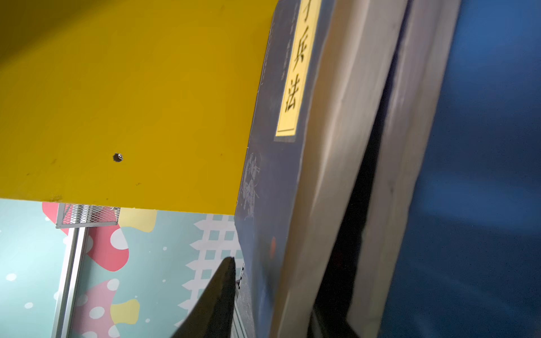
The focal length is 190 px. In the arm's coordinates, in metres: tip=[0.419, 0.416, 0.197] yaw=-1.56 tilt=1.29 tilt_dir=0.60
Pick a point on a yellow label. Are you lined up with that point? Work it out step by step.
Yellow label: pixel (297, 69)
Spot straight below the gripper: (267, 271)
Offset right in the picture ≈ 0.048 m
Offset up in the picture ≈ 0.080 m
Picture right, in the arm's axes = (cos(yaw), sin(yaw)) = (cos(-1.56), sin(-1.56)) = (0.011, -1.000)
Picture up, in the arm's axes = (-sin(yaw), cos(yaw)) = (1.000, 0.011)
Move = offset right × picture right + offset up × picture up = 0.048 × (0.011, -1.000) + 0.080 × (1.000, 0.011) = (0.081, -0.047) m
Goal = tip + move = (0.419, 0.416) + (0.081, -0.047) = (0.500, 0.369) m
Distance to move = √(0.081² + (-0.047)²) = 0.094 m
Lined up (within 0.02 m)? 0.094 ≥ 0.02, so no
